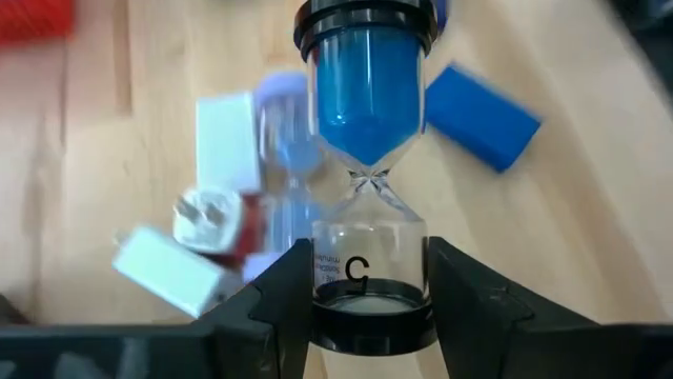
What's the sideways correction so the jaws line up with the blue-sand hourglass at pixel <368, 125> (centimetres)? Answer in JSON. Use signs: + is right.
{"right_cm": -0.2}
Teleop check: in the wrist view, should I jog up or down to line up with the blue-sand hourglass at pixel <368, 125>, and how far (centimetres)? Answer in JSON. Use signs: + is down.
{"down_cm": -4.1}
